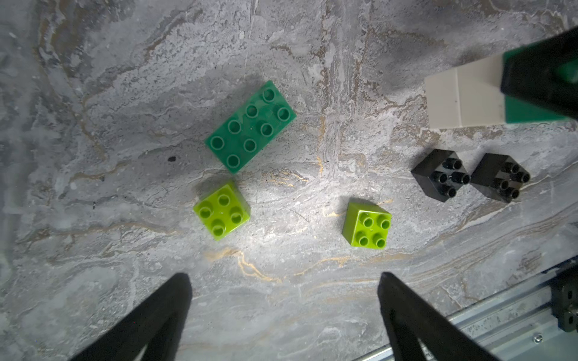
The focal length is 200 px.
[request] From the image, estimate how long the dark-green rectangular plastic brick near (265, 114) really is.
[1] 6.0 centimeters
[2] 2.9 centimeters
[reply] 1
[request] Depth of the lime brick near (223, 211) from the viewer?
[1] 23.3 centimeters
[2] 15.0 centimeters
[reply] 2
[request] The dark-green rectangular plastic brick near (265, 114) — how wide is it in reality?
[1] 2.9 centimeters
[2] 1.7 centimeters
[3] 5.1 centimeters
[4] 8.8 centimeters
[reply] 1
